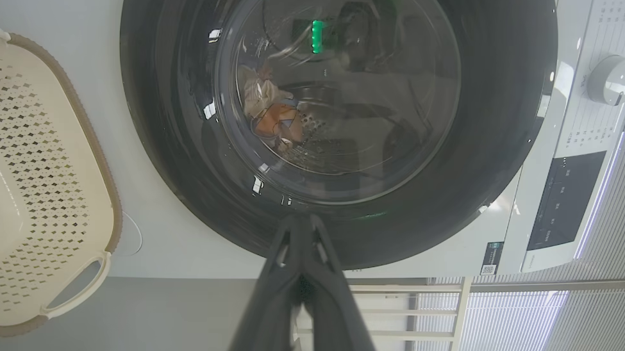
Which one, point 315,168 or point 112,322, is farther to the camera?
point 112,322

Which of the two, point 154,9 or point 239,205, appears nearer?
point 154,9

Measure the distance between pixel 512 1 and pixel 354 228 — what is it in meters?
0.30

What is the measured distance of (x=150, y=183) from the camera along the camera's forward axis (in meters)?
0.45

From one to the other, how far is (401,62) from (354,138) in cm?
10.7

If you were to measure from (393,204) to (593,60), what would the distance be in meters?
0.28

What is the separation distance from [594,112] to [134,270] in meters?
0.72

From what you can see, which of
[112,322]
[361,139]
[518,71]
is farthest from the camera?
[112,322]

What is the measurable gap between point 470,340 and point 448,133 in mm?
662

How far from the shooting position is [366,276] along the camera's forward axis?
501 millimetres

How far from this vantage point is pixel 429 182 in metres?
0.40

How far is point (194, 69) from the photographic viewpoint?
0.36 metres

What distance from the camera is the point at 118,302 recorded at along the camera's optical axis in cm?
60.5

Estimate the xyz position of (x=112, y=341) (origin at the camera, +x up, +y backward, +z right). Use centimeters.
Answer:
(-32.2, -57.8, -38.8)

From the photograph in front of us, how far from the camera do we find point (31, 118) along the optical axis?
38.7cm

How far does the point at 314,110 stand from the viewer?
413 millimetres

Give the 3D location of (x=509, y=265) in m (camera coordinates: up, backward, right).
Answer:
(-0.138, -0.466, 0.303)

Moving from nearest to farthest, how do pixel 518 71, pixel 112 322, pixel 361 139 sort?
1. pixel 518 71
2. pixel 361 139
3. pixel 112 322

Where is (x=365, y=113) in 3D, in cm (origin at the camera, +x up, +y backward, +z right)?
(8.0, -40.4, 6.9)

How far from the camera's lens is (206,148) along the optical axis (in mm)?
395

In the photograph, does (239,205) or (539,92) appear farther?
(239,205)

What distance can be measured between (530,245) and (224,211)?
446 millimetres

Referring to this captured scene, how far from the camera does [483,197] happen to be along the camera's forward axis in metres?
0.38
